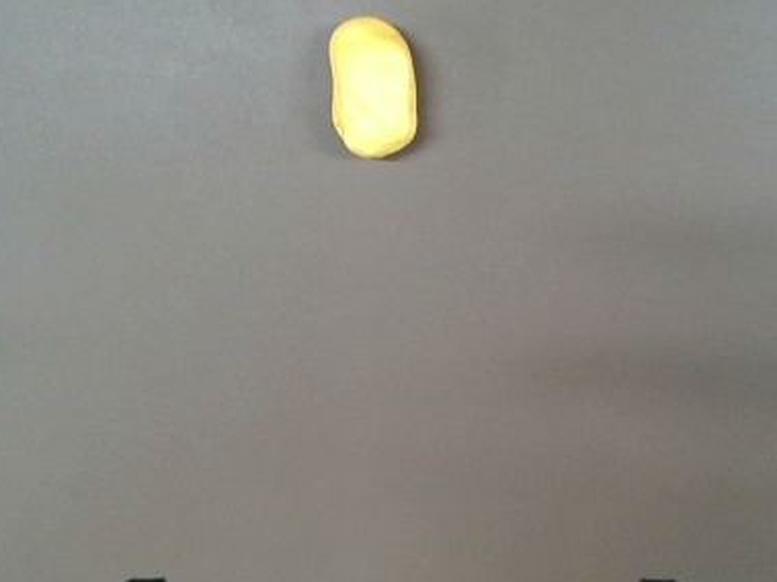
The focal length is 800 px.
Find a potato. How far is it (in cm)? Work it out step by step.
Position in the image: (372, 87)
Opposite edges: (371, 16), (377, 158)
Size in pixels = sqrt((377 - 371)**2 + (158 - 16)**2) = 142 px
Physical size ~ 9.2 cm
Depth = focal length * physical size / size in pixels = 800 * 9.2 / 142 = 51.8 cm
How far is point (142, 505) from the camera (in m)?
0.660
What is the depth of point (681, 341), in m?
0.611
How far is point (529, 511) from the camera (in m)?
0.651
